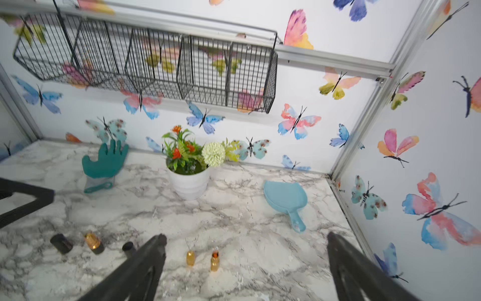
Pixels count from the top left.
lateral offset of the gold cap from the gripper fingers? 113mm left.
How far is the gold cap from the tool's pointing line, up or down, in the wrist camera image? 273mm down.
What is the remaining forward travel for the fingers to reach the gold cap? 167mm.
